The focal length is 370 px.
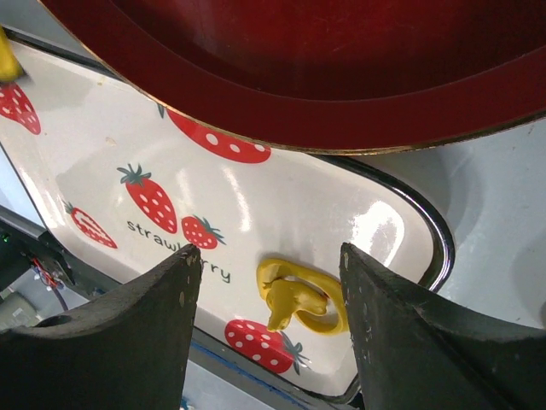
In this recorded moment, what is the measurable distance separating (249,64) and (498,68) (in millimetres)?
95

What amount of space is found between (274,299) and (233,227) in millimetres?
55

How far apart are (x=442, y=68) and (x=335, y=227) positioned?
0.098m

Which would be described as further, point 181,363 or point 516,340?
point 181,363

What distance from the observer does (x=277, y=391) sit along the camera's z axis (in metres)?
0.407

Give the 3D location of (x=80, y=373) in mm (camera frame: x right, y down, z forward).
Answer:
(-30, 26, 55)

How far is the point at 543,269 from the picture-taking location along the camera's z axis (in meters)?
0.157

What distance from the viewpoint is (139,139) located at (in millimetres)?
238

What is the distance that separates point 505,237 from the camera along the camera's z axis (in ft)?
0.513

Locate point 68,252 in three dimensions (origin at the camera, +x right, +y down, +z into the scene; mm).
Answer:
(-267, 62, 474)

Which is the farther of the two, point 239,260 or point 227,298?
point 227,298

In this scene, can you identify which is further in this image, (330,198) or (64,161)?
(64,161)

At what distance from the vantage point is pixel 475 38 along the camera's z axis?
0.115 metres

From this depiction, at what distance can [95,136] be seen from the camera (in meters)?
0.261

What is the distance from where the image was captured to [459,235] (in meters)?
0.167

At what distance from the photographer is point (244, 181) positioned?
213mm

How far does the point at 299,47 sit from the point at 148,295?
10.9 cm
